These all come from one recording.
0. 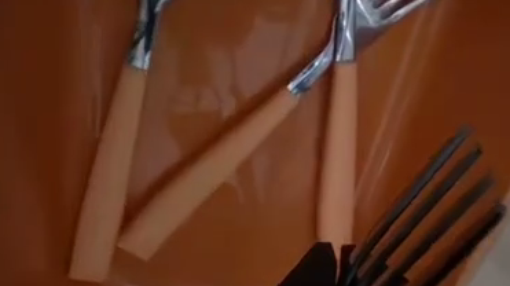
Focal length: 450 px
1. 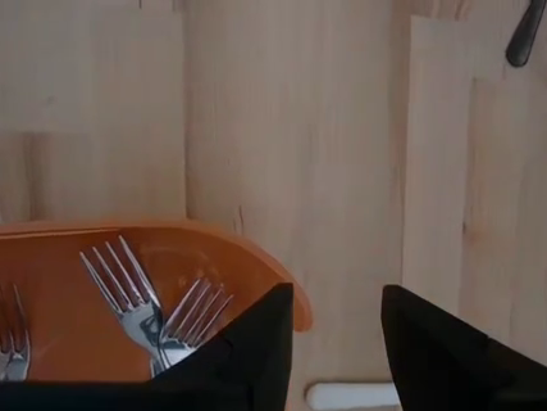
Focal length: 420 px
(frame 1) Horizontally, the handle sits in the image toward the right.
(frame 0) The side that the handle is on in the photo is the left.
